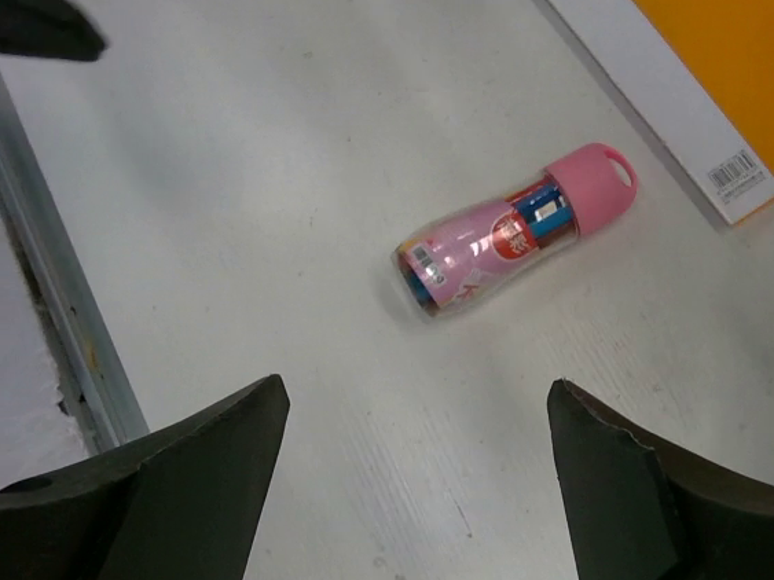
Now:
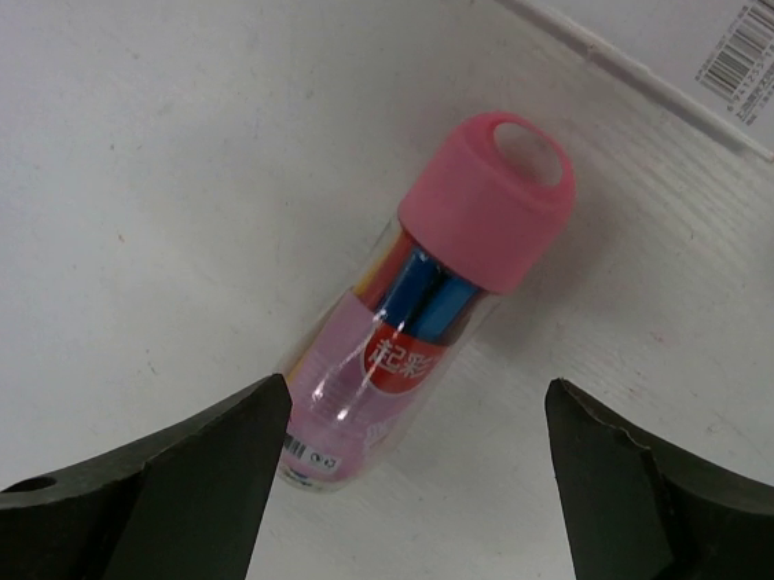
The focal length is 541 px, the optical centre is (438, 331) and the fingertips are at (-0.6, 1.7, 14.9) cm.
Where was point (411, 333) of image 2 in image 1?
[527, 224]
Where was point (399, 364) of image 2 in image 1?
[512, 236]
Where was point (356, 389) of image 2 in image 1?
[481, 238]
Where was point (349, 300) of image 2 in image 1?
[498, 198]
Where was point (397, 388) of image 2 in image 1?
[502, 252]
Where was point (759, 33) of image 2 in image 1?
[739, 168]
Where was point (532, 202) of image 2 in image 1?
[618, 183]
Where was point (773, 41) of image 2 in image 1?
[744, 174]
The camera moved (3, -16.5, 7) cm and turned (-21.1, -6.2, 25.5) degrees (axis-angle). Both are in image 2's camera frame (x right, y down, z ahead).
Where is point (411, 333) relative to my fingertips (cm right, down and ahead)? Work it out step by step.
Match in image 1: (527, 224)
Lens distortion: small
Corrected for the turn = (527, 224) rotated by (21.1, 6.2, -25.5) degrees = (492, -60)
Disparity in y = -60 - 333 = -393 px
Pixels from centre = -60 - 331 = -391 px
Depth = (focal length * move down - pixels from centre * move ahead) / disparity = (541 * (-16.5) - (-391) * 7) / (-393) = (-8926.5 - (-2737)) / (-393) = -6189.5 / (-393) = 15.7 cm
Right of the camera = (x - centre x) * depth / focal length = (411 - 438) * 15.7 / 541 = -0.8 cm
Down from the camera = (y - centre y) * depth / focal length = (333 - 331) * 15.7 / 541 = 0.1 cm
Offset = (right, down, depth) - fingertips = (-0.8, 0.1, 15.7) - (-0.6, 1.7, 14.9) = (-0.2, -1.6, 0.8) cm
Would the fingertips close on that exact spot? no
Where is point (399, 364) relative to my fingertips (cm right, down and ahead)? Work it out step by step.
Match in image 1: (512, 236)
Lens distortion: small
Corrected for the turn = (512, 236) rotated by (21.1, 6.2, -25.5) degrees = (482, -35)
Disparity in y = -35 - 364 = -399 px
Pixels from centre = -35 - 331 = -366 px
Depth = (focal length * move down - pixels from centre * move ahead) / disparity = (541 * (-16.5) - (-366) * 7) / (-399) = (-8926.5 - (-2562)) / (-399) = -6364.5 / (-399) = 16.0 cm
Right of the camera = (x - centre x) * depth / focal length = (399 - 438) * 16.0 / 541 = -1.2 cm
Down from the camera = (y - centre y) * depth / focal length = (364 - 331) * 16.0 / 541 = 1.0 cm
Offset = (right, down, depth) - fingertips = (-1.2, 1.0, 16.0) - (-0.6, 1.7, 14.9) = (-0.6, -0.7, 1.1) cm
Would the fingertips close on that exact spot? maybe
